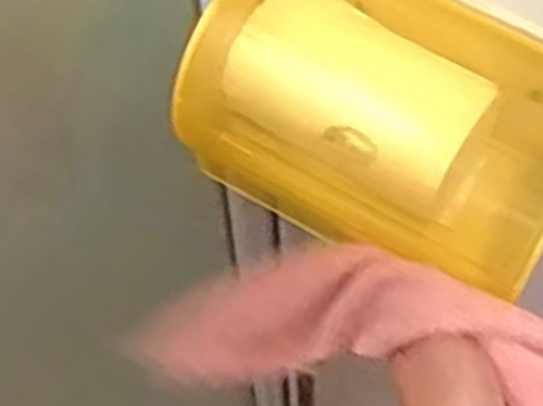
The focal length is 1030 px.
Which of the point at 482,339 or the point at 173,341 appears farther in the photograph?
the point at 173,341

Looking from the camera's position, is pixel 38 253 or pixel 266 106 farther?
pixel 266 106

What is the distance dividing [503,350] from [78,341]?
232 millimetres

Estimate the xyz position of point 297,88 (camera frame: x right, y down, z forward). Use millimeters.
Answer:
(15, -64, 580)

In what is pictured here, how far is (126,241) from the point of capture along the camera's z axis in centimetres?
55.8

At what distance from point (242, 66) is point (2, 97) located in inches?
5.97

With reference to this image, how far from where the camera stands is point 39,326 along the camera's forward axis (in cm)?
54.0

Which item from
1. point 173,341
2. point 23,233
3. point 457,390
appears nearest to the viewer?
point 457,390

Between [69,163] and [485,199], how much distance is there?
0.223 meters

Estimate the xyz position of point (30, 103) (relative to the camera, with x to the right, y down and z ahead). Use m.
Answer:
(-0.110, -0.045, 0.474)

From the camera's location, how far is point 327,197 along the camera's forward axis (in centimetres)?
59.7

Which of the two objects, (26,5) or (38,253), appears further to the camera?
(38,253)

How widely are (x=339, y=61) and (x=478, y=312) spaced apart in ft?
0.635

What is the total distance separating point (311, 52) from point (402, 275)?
6.35 inches

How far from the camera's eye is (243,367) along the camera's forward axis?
54.5 centimetres

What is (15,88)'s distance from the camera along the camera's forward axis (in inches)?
18.22

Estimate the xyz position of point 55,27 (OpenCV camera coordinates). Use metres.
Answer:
(-0.096, -0.078, 0.464)

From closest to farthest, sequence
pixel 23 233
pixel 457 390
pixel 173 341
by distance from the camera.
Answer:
pixel 457 390, pixel 23 233, pixel 173 341

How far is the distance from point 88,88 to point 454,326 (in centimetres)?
20.5

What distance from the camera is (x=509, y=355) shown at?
45.9cm

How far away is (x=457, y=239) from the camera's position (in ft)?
1.843

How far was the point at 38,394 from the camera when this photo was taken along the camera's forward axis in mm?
556

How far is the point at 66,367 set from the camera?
0.562 metres
